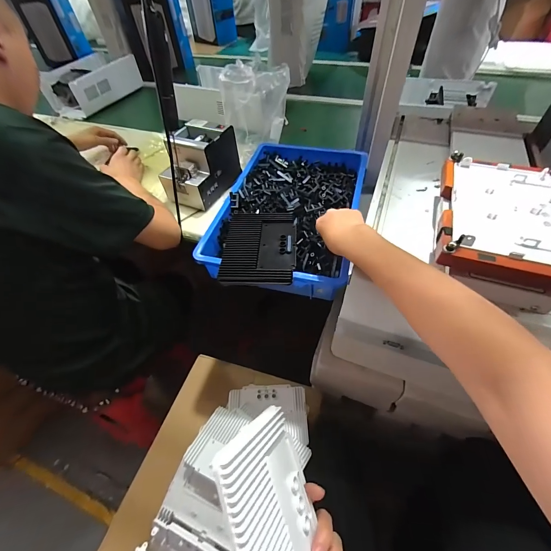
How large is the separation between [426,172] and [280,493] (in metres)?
0.553

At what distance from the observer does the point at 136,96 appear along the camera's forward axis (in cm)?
135.1

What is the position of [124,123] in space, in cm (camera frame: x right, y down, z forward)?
(-72.6, -73.2, 136.3)

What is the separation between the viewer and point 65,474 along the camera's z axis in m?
1.041

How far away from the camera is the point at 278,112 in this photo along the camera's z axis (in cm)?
75.6

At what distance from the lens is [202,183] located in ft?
2.251

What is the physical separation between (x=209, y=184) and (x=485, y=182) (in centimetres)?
56.1

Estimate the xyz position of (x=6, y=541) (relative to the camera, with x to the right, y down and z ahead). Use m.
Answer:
(-1.033, 1.023, 1.090)

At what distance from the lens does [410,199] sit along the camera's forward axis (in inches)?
19.19

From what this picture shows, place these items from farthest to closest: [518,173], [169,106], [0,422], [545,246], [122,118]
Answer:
[122,118] > [0,422] > [169,106] > [518,173] > [545,246]

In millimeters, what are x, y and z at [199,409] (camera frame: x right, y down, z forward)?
(-205, 365, 771)

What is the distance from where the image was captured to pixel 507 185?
39.7 centimetres

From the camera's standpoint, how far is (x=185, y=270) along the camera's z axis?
3.172ft

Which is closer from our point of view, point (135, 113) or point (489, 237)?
point (489, 237)

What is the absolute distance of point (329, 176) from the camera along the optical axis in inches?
27.58

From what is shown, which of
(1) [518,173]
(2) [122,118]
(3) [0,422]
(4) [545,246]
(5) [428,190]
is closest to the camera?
(4) [545,246]

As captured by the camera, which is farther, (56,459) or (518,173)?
(56,459)

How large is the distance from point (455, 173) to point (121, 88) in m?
1.377

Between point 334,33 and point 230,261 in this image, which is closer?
point 230,261

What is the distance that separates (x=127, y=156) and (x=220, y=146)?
0.328 meters

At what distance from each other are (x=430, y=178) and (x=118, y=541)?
3.190 ft

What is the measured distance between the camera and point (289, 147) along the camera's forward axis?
753 millimetres

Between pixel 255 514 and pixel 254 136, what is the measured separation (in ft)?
2.615
